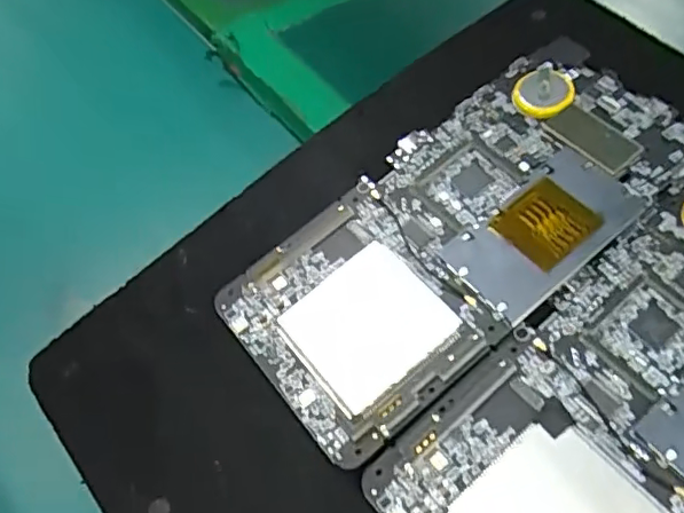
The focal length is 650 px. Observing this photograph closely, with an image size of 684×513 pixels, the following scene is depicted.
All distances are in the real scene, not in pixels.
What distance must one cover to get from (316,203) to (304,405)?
71mm

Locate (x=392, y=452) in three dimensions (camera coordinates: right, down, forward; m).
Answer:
(0.014, 0.053, 0.176)

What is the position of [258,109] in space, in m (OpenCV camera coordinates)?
(-0.045, -0.079, 0.351)

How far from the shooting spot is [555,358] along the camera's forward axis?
179mm

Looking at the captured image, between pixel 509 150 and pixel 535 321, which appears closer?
pixel 535 321

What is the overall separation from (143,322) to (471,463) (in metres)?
0.115

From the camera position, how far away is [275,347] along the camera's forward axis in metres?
0.197

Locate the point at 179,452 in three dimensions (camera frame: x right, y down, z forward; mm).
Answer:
(-48, 58, 194)

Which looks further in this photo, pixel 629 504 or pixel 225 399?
pixel 225 399

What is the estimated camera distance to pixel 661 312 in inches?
7.02

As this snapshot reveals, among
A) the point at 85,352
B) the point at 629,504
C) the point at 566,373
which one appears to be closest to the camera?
the point at 629,504

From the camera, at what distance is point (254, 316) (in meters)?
0.204

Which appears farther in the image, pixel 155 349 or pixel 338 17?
pixel 338 17

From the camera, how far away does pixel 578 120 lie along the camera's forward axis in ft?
0.687

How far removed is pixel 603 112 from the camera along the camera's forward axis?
21.0 cm

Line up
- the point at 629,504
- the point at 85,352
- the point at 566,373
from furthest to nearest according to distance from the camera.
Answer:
the point at 85,352 → the point at 566,373 → the point at 629,504

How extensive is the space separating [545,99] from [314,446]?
0.439 feet

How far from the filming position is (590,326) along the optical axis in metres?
0.181

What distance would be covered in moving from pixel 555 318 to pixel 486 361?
0.078 feet

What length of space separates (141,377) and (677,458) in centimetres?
15.7

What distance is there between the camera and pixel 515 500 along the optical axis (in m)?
0.163

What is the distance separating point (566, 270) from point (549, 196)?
2.5 cm

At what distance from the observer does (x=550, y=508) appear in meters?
0.160
